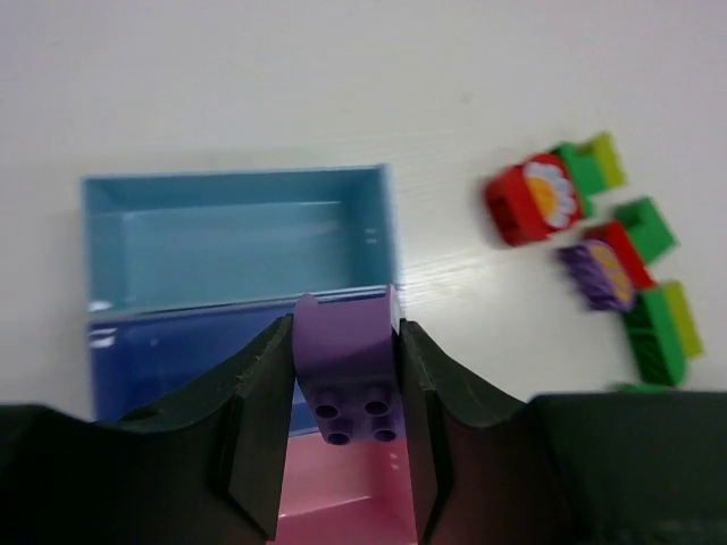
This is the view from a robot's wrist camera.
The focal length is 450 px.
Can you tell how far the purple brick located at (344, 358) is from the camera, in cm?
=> about 12.7 cm
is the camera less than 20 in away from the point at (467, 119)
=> yes
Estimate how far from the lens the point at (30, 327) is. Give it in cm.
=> about 27.9 cm
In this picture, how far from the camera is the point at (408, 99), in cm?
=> about 35.4 cm
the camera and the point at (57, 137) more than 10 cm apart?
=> yes
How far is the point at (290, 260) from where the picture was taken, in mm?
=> about 318 mm
